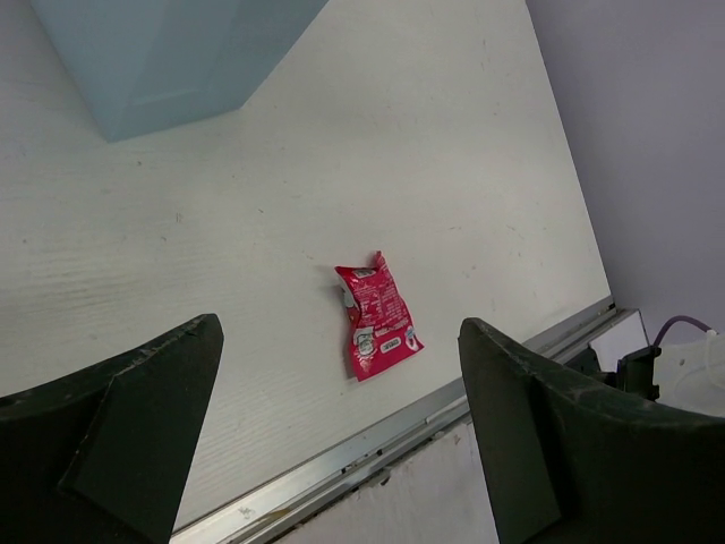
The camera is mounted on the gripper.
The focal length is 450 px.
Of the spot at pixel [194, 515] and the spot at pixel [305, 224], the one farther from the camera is the spot at pixel [305, 224].
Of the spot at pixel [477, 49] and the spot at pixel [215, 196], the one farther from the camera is the spot at pixel [477, 49].
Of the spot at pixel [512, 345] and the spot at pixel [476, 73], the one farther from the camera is the spot at pixel [476, 73].
